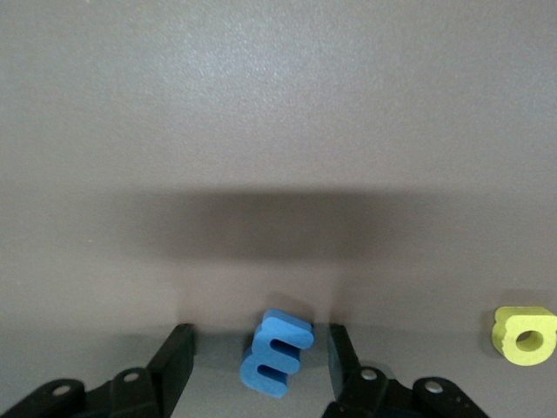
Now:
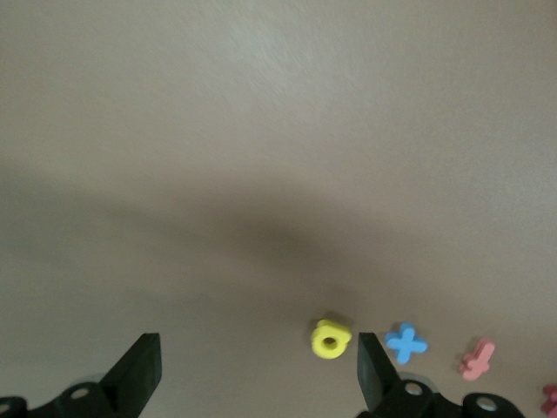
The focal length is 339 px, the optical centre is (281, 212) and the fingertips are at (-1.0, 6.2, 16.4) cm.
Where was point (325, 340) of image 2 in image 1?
[520, 338]
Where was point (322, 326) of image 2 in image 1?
[509, 320]
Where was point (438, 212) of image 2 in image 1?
out of view
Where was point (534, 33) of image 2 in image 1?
out of view
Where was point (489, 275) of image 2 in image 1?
out of view
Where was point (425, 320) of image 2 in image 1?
out of view
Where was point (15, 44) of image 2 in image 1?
out of view
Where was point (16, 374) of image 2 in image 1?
out of view
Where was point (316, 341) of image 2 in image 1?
[508, 346]
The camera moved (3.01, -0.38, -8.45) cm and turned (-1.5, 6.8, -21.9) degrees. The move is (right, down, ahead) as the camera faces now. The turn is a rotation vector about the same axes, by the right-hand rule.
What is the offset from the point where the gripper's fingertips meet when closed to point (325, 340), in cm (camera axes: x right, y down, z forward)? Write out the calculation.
Same point in image 1: (520, 338)
Lens distortion: small
Corrected for the turn = (520, 338) rotated by (1.5, -6.8, 21.9) degrees = (407, 387)
Parallax in x = 407 - 325 = 82 px
Pixels from centre = 407 - 281 = 126 px
Depth = (focal length × move right - pixels from centre × move ahead) / parallax = (339 × 3.01 - 126 × (-8.45)) / 82 = (1020.39 - (-1064.7)) / 82 = 2085.09 / 82 = 25.4 cm
Right of the camera = (x - centre x) × depth / focal length = (325 - 281) × 25.4 / 339 = 3.3 cm
Down from the camera = (y - centre y) × depth / focal length = (340 - 212) × 25.4 / 339 = 9.6 cm
From the fingertips = (right, down, depth) - fingertips = (3.3, 9.6, 25.4) - (-1.0, 6.2, 16.4) = (4.3, 3.4, 9.0) cm
Between the fingers? no
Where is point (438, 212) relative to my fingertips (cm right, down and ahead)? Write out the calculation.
Same point in image 1: out of view, so can't triangulate
Depth ≈ 22.7 cm
Right of the camera = (x - centre x) × depth / focal length = (438 - 281) × 22.7 / 339 = 10.5 cm
Down from the camera = (y - centre y) × depth / focal length = (212 - 212) × 22.7 / 339 = 0.0 cm
From the fingertips = (right, down, depth) - fingertips = (10.5, 0.0, 22.7) - (-1.0, 6.2, 16.4) = (11.5, -6.2, 6.3) cm
Between the fingers? no
